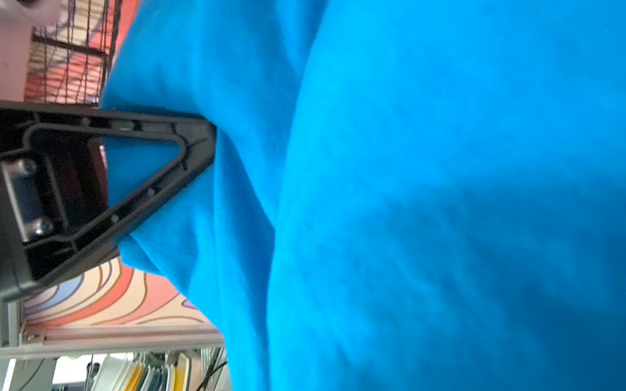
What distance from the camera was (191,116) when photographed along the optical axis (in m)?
0.141

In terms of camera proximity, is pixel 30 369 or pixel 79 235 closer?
pixel 79 235

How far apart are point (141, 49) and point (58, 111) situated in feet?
0.128

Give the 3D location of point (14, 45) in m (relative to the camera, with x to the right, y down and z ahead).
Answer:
(-0.135, -0.064, 0.153)

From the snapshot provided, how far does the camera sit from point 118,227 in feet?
0.466

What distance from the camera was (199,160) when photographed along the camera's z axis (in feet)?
0.474

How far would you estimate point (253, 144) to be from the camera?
12.4 centimetres

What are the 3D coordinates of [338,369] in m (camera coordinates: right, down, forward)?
(0.005, 0.032, 0.070)

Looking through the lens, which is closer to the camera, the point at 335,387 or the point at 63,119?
the point at 335,387

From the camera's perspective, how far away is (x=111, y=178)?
15.2 cm

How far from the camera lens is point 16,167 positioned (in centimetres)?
13.5

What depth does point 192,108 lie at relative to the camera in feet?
0.454

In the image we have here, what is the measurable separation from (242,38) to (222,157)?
0.044 m

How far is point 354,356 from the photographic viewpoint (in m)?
0.069

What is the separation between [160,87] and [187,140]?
2.3 cm

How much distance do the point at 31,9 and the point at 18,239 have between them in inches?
3.86
